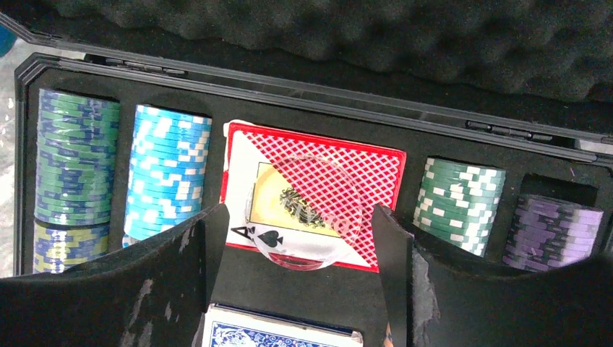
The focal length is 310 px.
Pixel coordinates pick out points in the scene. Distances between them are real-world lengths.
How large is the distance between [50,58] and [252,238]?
143 millimetres

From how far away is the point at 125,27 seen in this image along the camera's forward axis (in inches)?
6.27

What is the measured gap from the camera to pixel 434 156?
0.535 ft

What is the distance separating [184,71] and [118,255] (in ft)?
0.347

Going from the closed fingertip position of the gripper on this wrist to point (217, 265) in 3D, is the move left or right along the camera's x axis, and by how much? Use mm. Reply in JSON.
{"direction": "left", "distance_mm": 35}

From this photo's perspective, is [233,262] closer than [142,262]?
No

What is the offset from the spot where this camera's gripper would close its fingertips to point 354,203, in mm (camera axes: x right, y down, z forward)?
(27, -3, 10)

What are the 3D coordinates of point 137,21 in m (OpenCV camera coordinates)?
(-0.089, -0.077, 0.158)

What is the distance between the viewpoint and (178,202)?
0.526 feet

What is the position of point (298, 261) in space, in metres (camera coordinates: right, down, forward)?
(-0.007, 0.047, 0.165)

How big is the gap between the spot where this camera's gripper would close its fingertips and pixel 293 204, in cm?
1.3

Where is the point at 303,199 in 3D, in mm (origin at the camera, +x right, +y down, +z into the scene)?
(-5, 14, 161)

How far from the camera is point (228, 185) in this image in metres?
0.162

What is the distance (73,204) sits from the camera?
0.163 metres

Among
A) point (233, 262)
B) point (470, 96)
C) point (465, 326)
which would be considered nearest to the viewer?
point (465, 326)

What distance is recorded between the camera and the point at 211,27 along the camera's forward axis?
157 millimetres

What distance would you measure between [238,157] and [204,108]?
0.110 feet

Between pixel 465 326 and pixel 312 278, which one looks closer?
pixel 465 326

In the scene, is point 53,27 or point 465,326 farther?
point 53,27

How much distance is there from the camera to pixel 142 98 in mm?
166

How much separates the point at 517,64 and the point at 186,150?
0.546 feet

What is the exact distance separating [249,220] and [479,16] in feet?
0.470

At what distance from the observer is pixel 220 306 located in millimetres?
180

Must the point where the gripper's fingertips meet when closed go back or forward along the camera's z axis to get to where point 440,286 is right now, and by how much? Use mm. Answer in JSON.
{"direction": "back", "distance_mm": 79}

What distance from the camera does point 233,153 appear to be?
0.520ft

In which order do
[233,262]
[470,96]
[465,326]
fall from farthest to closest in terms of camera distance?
1. [233,262]
2. [470,96]
3. [465,326]

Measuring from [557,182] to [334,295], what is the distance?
0.441 feet
